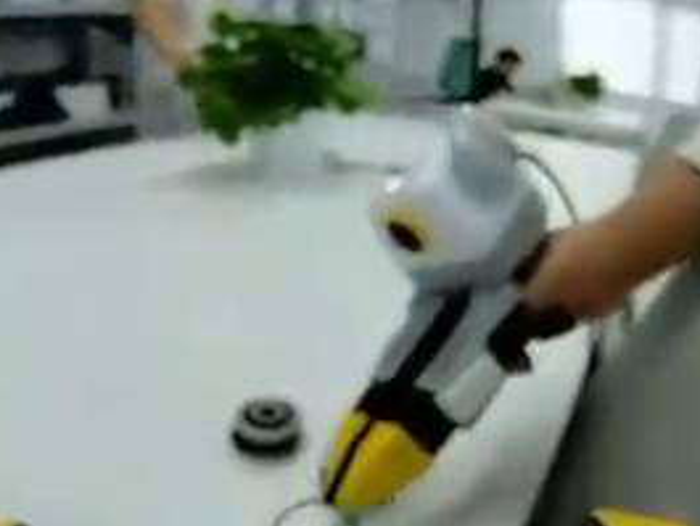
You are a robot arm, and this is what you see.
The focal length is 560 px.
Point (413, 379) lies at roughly 29cm from the camera.
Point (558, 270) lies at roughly 28cm from the camera.
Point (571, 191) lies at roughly 107cm from the camera.
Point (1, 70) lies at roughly 235cm from the camera.
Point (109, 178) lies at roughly 99cm from the camera.
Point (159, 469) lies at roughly 29cm from the camera.
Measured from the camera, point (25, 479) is 27cm away.
